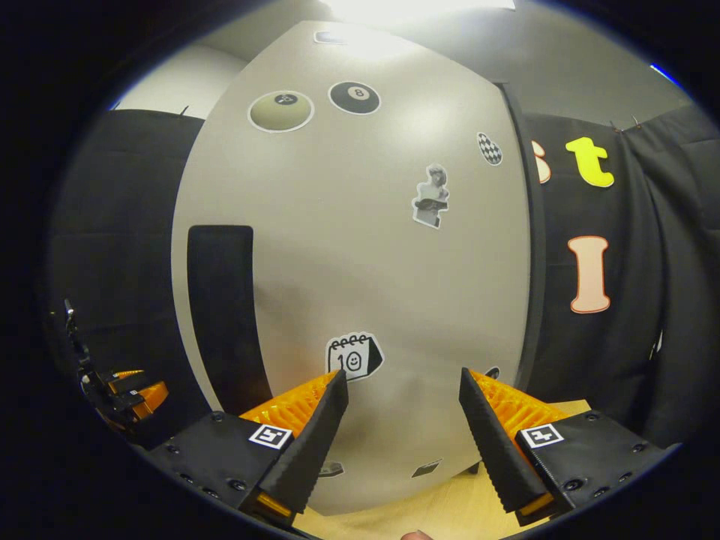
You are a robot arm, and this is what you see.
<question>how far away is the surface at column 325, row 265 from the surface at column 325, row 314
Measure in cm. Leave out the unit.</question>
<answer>3.3</answer>
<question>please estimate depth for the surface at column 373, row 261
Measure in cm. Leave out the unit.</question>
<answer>15.2</answer>
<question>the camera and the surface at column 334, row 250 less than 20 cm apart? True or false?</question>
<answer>True</answer>
